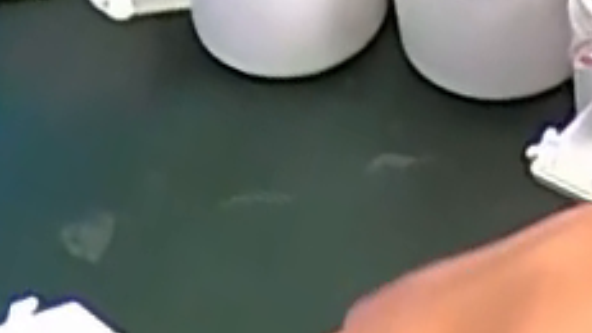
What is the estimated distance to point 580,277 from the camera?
0.24 m

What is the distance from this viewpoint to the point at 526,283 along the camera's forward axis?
0.25 meters

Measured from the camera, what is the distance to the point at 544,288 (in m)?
0.24

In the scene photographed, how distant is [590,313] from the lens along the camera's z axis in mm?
237

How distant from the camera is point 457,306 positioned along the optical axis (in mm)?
255

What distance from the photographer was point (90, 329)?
351mm
